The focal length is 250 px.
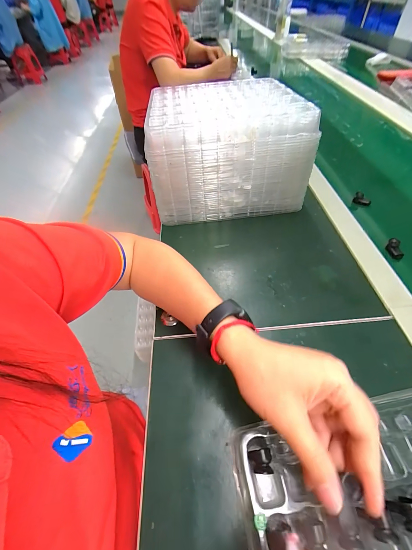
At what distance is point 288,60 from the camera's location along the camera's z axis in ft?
4.152

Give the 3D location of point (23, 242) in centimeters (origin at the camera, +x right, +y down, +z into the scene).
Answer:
(-15.0, -2.7, 20.2)

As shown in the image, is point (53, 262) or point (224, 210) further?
point (224, 210)

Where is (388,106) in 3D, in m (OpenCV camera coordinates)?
(0.594, -0.548, 0.799)

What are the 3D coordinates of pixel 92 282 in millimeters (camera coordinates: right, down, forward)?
(-116, 8, 253)

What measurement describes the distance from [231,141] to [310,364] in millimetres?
311

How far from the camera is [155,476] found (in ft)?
0.719

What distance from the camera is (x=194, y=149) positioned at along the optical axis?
0.354 metres

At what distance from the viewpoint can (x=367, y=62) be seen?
45.14 inches

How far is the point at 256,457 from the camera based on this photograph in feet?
0.673

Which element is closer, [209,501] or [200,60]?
[209,501]

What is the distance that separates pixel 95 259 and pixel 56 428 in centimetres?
14.7

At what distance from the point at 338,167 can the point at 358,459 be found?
567 mm

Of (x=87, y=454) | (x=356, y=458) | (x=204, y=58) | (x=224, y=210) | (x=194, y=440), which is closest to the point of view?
(x=356, y=458)

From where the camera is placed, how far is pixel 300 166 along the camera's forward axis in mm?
396

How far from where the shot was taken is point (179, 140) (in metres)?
0.343

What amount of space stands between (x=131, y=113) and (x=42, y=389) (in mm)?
1288

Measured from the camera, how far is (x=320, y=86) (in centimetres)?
104.7

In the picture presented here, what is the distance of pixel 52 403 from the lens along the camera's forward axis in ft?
0.572

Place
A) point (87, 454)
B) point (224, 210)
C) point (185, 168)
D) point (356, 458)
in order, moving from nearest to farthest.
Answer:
point (356, 458)
point (87, 454)
point (185, 168)
point (224, 210)

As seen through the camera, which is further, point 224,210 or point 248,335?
point 224,210

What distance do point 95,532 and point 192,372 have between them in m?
0.142

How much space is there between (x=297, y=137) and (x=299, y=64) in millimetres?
1270
